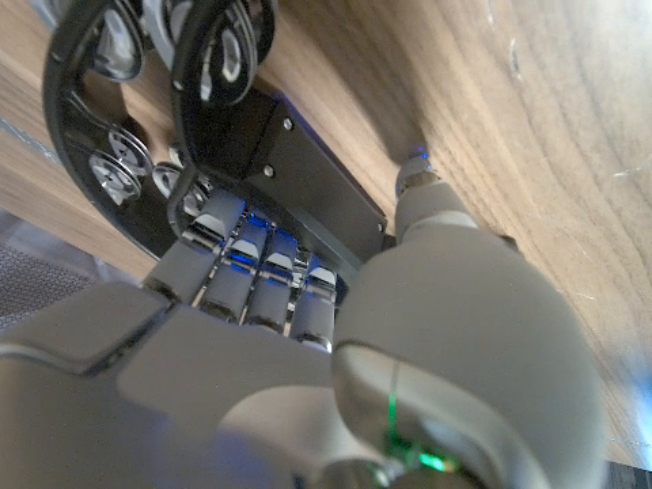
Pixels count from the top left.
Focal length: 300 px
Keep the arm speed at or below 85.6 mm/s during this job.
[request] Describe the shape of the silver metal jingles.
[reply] The silver jingles are round discs.
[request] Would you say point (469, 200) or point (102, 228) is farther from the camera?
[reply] point (102, 228)
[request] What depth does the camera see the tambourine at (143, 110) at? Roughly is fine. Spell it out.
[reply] one hundred fifty-four millimetres
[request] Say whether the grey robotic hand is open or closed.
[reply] Closed around an object
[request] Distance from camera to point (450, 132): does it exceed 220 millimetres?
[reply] no
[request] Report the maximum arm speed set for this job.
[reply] The maximum arm speed is 85.6 mm/s.
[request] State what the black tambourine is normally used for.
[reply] Making music
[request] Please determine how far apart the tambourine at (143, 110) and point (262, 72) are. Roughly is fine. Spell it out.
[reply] eighty millimetres
